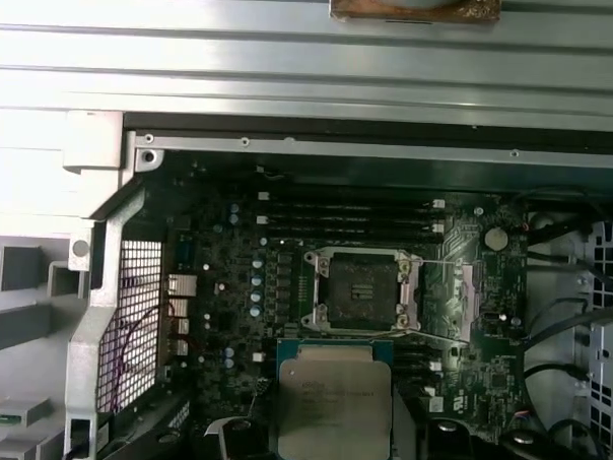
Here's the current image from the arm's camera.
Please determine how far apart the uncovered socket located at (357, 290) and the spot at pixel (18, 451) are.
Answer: 32.4 cm
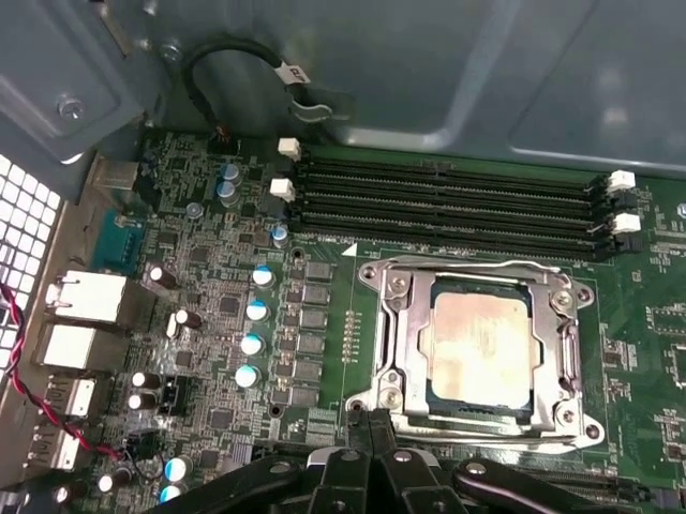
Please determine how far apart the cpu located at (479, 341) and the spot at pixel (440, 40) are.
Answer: 11.3 cm
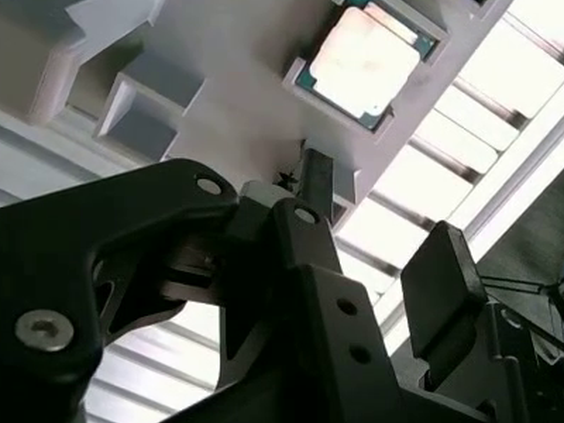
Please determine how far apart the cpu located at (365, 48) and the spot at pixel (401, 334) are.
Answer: 20.0 cm
